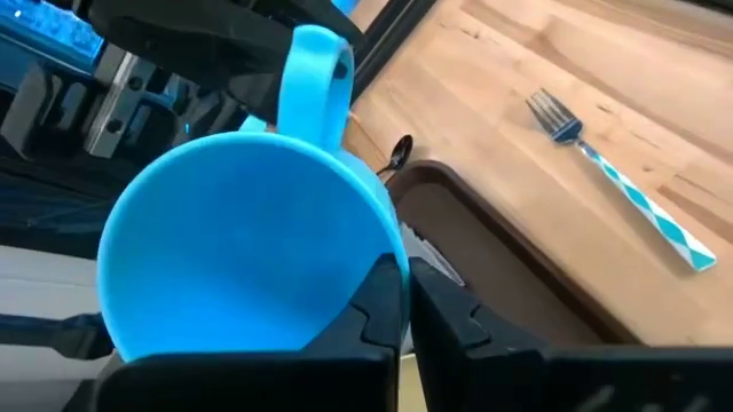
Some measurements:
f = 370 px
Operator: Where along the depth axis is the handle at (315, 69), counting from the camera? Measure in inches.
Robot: about 4.2 in
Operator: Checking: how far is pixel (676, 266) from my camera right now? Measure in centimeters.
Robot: about 27.8 cm
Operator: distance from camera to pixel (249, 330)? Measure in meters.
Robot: about 0.131 m
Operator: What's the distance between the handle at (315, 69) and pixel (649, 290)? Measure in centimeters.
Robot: about 30.9 cm
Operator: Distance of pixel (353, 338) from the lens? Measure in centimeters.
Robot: about 6.2 cm
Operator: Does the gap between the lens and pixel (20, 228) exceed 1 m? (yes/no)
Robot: no
